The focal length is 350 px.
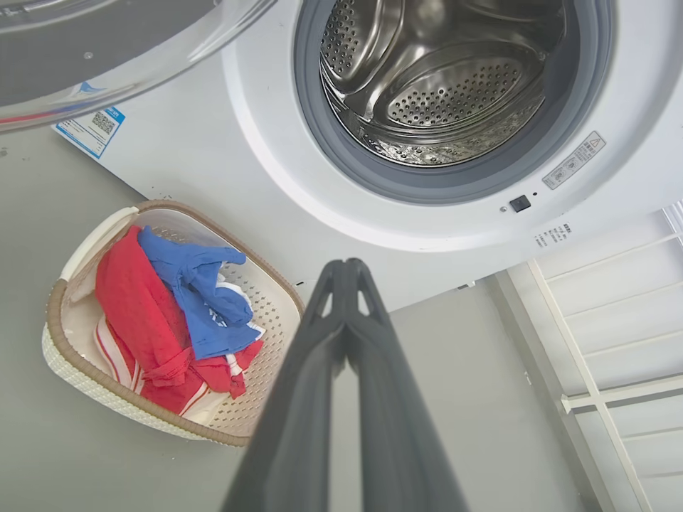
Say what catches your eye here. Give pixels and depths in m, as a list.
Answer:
- white washing machine (206, 143): 0.471 m
- white woven laundry basket (60, 349): 0.317 m

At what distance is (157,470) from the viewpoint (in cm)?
46.5

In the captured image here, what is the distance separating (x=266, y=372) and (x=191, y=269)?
0.645 feet

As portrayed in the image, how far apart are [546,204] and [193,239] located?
48.7 centimetres

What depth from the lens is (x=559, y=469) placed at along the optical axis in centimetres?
146.6

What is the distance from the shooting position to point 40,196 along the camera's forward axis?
0.483m

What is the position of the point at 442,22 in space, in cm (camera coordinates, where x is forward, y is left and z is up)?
(65.2, -19.6, 45.5)

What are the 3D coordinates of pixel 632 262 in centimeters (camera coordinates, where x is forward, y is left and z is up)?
(153.6, -135.5, -3.0)

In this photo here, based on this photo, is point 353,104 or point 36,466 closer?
point 36,466

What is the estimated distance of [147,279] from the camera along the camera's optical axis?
0.403 meters

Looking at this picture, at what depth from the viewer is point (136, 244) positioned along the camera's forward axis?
399 mm

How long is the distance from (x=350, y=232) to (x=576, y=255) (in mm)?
1594

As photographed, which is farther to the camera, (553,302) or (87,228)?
(553,302)

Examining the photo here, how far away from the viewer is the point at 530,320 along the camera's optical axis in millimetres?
1868

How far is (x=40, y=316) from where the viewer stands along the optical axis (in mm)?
432

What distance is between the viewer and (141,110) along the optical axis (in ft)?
1.491

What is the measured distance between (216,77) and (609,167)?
48.2 centimetres

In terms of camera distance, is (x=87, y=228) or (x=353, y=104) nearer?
(x=87, y=228)
